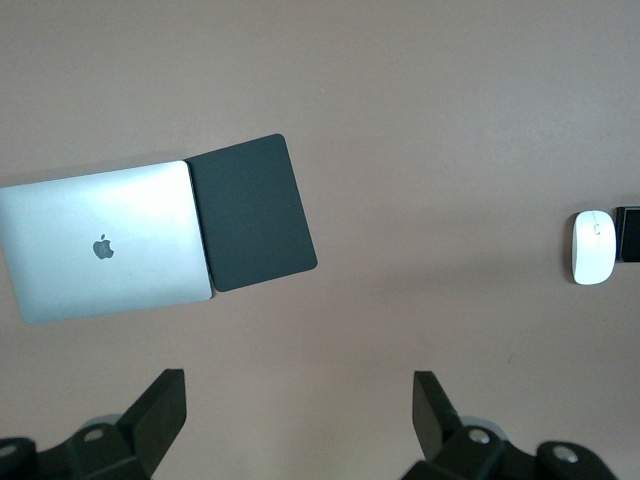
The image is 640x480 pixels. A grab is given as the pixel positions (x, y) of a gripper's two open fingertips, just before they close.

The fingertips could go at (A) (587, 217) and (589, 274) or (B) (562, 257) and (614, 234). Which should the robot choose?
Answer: B

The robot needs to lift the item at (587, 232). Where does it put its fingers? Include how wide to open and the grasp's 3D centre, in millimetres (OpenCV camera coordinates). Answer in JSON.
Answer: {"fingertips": [[559, 250], [617, 241]], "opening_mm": 88, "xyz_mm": [402, 3, 582]}

